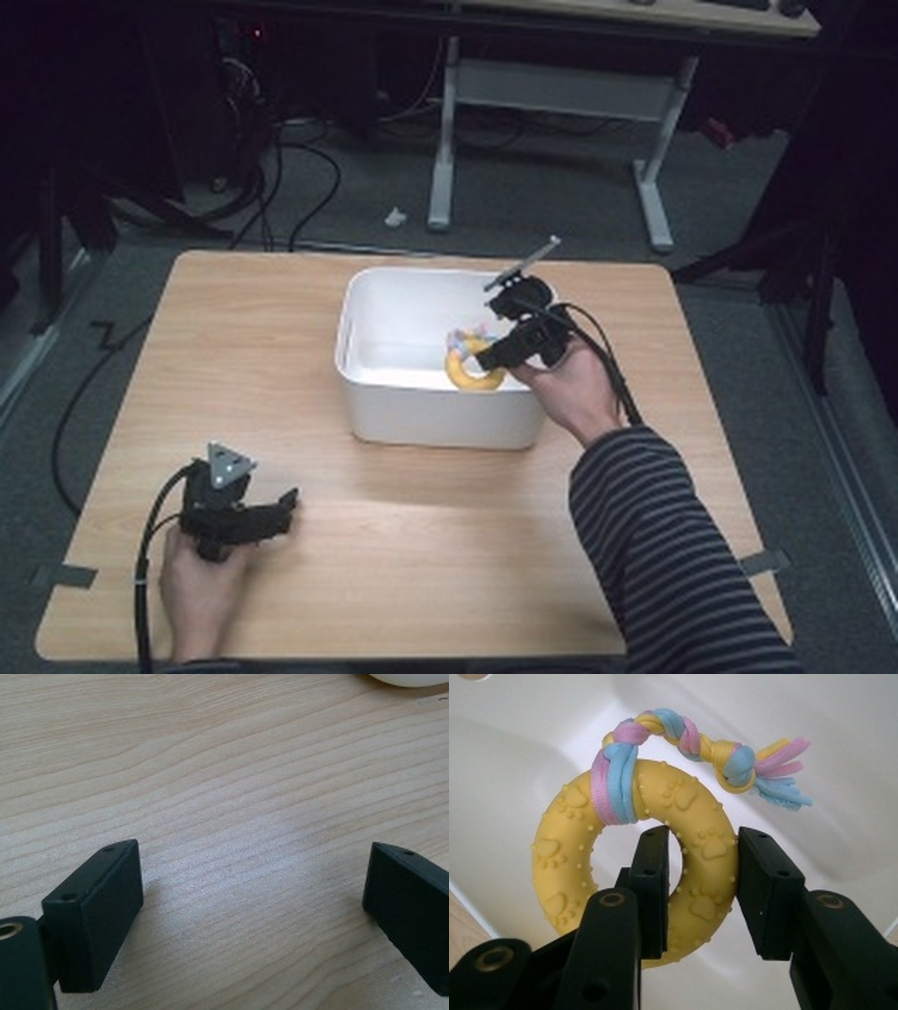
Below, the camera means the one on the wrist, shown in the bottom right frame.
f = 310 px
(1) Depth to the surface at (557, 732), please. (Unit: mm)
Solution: 246 mm
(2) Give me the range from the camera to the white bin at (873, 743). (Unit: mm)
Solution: 167 mm
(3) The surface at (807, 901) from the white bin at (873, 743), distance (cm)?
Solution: 14.2 cm
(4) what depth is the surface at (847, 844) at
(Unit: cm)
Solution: 22.6 cm
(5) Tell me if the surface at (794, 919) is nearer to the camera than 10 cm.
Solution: Yes
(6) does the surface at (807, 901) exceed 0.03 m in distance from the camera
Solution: Yes
